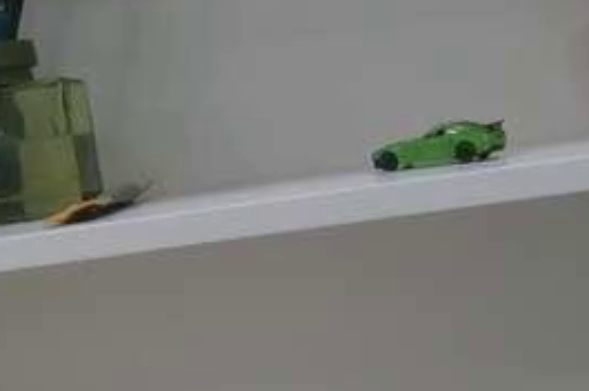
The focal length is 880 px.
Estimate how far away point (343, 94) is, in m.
0.680
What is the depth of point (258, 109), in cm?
68.5
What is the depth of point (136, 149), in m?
0.695
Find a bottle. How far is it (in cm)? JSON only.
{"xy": [21, 141], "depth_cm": 57.4}
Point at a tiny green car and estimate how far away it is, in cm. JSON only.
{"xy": [465, 141], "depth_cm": 51.7}
